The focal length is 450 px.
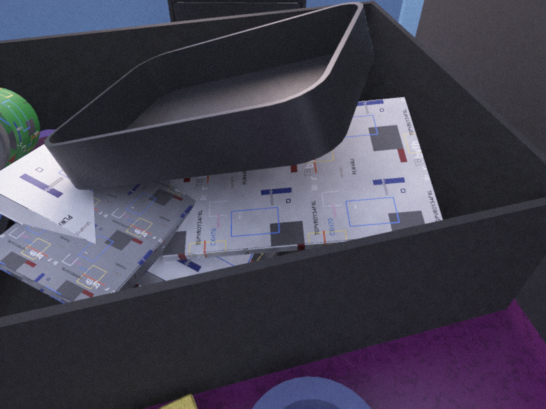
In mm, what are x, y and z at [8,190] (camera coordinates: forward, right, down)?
(386, -228, -12)

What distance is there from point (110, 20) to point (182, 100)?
90.91 inches

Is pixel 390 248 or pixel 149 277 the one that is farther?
pixel 149 277

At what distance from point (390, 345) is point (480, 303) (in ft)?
0.325

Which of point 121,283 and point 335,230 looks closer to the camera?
point 121,283

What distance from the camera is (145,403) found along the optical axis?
39.3cm

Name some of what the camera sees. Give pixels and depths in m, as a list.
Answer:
- tray (222, 87): 0.489 m
- book (314, 194): 0.416 m

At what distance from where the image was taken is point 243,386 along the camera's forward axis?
41.4cm

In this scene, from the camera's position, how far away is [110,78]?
58.7cm

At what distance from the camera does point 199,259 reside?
0.420 m

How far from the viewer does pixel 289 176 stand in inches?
16.96

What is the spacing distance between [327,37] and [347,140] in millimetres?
105

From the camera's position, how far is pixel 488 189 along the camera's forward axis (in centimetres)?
45.6

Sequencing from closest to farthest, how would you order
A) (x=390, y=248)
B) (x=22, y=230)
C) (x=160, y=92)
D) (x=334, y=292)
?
1. (x=390, y=248)
2. (x=334, y=292)
3. (x=22, y=230)
4. (x=160, y=92)

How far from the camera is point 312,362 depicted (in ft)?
1.416

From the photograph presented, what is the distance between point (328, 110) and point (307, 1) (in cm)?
266.1

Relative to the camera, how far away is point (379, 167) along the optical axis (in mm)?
427

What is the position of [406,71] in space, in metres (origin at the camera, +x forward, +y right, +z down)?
(0.562, 0.168, -0.168)
